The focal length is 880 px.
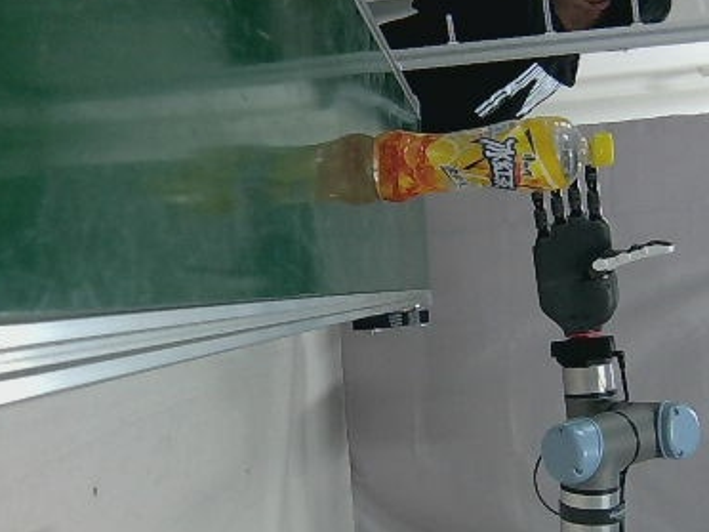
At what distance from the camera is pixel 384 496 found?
1.60m

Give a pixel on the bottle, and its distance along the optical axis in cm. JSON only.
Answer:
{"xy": [473, 163], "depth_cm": 89.7}

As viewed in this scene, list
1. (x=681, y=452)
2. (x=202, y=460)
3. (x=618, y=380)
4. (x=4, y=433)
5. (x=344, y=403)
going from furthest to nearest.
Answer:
(x=344, y=403) > (x=618, y=380) > (x=681, y=452) > (x=202, y=460) > (x=4, y=433)

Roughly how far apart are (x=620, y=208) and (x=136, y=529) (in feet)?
3.51

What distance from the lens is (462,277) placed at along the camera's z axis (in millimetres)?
1561

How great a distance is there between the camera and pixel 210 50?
36.7cm

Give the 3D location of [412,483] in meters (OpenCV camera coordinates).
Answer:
(0.106, 0.399, 1.588)

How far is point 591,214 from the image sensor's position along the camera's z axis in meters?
1.23

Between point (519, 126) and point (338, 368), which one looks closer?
point (519, 126)

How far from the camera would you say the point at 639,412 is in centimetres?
110.3

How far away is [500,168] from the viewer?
2.998ft

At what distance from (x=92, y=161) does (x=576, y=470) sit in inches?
35.06

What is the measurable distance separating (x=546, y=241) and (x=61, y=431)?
78.6 centimetres

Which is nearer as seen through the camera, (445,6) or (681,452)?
(681,452)

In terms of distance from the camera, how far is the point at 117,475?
0.70 meters

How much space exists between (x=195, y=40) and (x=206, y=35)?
18 millimetres

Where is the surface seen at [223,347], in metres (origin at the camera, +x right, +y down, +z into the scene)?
(-0.052, 0.033, 0.353)

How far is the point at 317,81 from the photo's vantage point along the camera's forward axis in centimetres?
58.3
